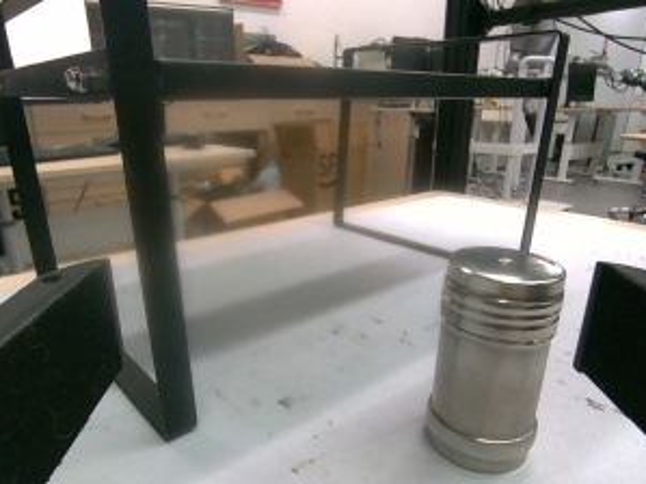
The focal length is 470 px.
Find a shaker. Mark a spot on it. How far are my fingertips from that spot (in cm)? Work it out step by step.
Where the fingertips would meet: pixel (340, 291), depth: about 11.4 cm
Shaker: pixel (493, 357), depth: about 16.3 cm
Forward = object depth - fingertip depth = 16.3 - 11.4 = 4.9 cm
Right of the fingertips: about 5.7 cm
Down from the fingertips: about 2.6 cm
Distance = sqrt(forward^2 + right^2 + down^2) = sqrt(4.9^2 + 5.7^2 + 2.6^2) = 8.0 cm
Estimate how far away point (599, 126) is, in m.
4.38
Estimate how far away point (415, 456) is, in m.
0.19
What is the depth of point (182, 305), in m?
0.18
